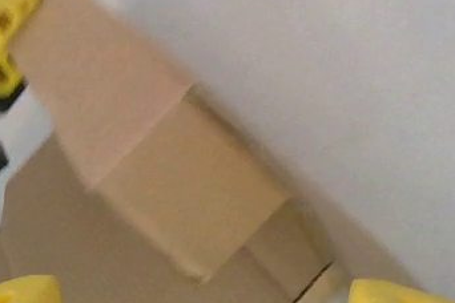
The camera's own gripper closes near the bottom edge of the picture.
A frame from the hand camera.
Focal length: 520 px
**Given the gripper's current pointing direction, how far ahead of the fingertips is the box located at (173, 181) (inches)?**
3.4 inches

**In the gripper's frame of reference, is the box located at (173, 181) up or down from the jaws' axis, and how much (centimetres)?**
down 3.2 centimetres

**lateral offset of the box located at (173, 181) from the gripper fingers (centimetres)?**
left 1.0 centimetres

